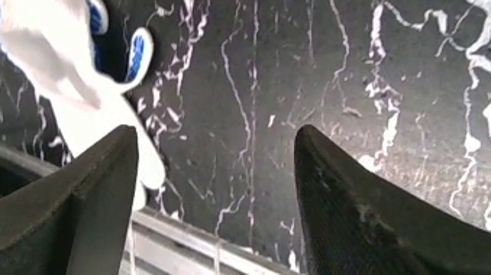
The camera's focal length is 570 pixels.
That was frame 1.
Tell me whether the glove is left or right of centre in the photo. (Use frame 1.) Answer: left
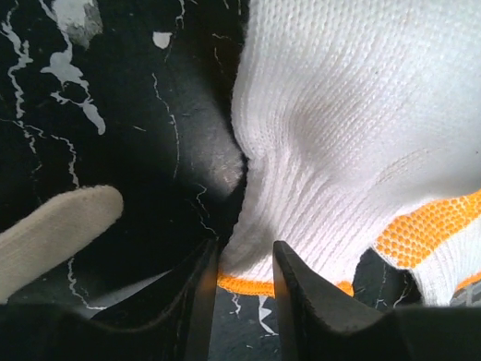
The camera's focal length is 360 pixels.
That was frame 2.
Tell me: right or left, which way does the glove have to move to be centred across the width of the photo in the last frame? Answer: left
